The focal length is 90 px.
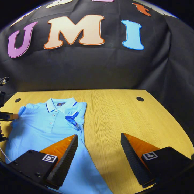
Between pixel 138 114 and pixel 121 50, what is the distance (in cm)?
43.6

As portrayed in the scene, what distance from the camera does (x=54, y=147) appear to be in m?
0.089

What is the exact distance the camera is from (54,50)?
391 mm

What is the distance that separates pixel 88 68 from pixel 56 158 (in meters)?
0.518

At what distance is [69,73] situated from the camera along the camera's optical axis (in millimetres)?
503

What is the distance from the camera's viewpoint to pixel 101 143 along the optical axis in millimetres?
249

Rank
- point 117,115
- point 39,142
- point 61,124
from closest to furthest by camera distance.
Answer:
1. point 39,142
2. point 61,124
3. point 117,115

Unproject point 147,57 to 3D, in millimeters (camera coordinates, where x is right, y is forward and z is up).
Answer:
(366, 487, 329)

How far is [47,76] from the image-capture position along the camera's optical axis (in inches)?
19.37

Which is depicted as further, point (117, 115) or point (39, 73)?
point (39, 73)

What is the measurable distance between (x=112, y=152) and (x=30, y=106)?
0.479 meters

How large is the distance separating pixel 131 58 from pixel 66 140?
0.587 m

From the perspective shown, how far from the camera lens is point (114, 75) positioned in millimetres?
548

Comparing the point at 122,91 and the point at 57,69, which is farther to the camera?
the point at 122,91

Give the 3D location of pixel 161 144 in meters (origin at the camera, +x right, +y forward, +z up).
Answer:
(0.250, 0.211, -0.211)

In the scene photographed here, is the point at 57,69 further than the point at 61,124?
Yes

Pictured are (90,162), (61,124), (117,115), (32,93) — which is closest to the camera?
(90,162)

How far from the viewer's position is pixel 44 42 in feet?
1.105

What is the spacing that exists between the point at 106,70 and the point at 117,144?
46.4 cm

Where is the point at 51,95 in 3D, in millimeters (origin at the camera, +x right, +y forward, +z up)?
(-306, 520, 17)

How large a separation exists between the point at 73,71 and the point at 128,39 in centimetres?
42.8

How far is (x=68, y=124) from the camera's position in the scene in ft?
1.023

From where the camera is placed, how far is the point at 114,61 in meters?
0.489
